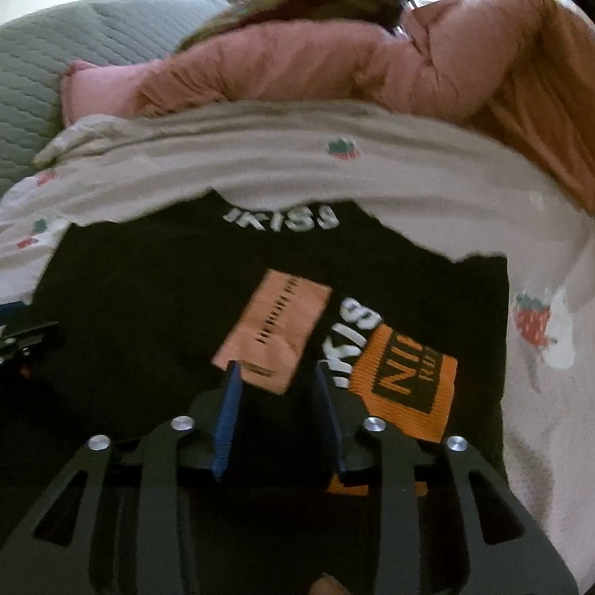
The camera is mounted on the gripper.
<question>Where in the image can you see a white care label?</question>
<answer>no white care label in this image</answer>
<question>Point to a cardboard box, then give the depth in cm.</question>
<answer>no cardboard box visible</answer>
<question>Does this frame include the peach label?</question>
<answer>yes</answer>
